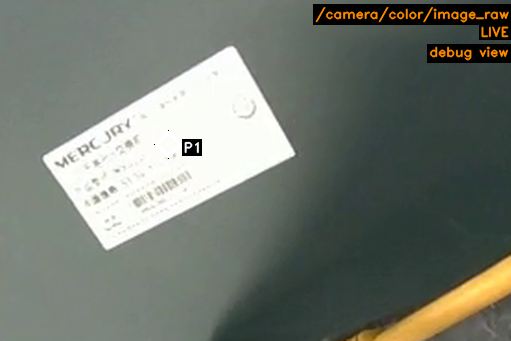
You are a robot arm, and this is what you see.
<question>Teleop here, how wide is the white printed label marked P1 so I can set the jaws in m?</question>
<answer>0.021</answer>
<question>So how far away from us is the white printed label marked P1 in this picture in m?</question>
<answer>0.132</answer>
